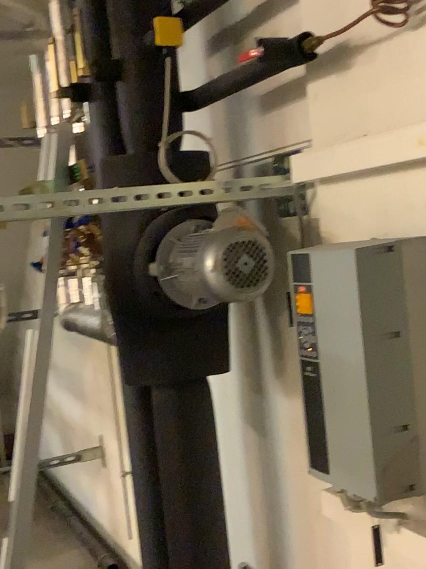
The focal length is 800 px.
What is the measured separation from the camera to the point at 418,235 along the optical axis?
4.55 feet

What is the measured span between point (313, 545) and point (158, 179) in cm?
101

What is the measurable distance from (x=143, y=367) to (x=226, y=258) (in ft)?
1.51

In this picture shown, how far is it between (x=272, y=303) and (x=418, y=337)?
2.69 ft

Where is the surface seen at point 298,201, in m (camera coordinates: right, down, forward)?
(0.20, -0.20, 1.89)

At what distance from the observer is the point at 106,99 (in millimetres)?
2141

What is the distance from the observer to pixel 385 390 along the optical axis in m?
1.26

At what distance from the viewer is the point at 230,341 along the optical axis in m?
2.31

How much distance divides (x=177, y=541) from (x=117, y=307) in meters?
0.63

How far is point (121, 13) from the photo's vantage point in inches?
77.1

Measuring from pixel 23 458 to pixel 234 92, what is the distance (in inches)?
85.8

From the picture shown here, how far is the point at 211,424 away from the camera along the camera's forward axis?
224 cm

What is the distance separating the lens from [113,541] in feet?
12.8

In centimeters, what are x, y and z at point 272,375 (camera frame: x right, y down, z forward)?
(16, 25, 216)

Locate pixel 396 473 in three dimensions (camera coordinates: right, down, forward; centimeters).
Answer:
(30, 30, 127)

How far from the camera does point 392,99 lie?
1439 millimetres

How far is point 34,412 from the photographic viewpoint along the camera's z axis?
3.47m
